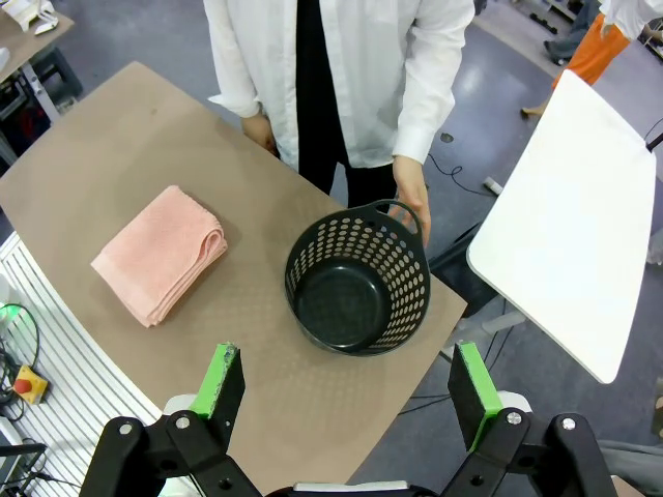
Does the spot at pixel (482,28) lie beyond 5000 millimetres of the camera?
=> No
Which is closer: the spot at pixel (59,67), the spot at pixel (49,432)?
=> The spot at pixel (49,432)
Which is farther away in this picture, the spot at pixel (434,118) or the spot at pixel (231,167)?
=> The spot at pixel (231,167)
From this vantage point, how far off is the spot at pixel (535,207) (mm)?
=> Approx. 964 millimetres
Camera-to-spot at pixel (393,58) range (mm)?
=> Approx. 625 millimetres
